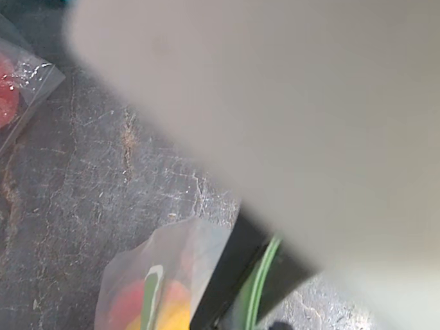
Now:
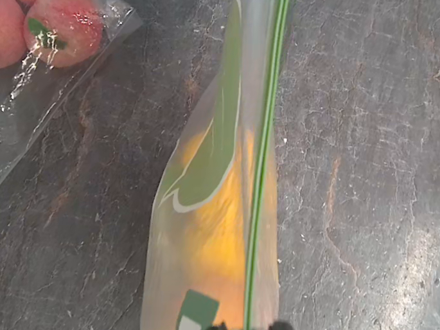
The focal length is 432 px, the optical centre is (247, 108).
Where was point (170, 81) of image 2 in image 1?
[103, 135]
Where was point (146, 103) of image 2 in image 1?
[78, 164]
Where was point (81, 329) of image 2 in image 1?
out of view
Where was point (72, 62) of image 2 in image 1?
out of view
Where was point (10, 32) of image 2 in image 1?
out of view
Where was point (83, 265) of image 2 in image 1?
out of view
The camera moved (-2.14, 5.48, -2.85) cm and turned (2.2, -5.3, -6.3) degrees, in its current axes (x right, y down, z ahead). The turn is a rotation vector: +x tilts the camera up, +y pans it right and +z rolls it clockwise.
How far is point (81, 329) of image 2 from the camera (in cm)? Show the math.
Same point in image 1: out of view, so can't triangulate
Depth by eye ≈ 36.7 cm
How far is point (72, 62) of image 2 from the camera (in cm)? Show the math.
Same point in image 1: out of view, so can't triangulate
Depth by eye ≈ 42.8 cm
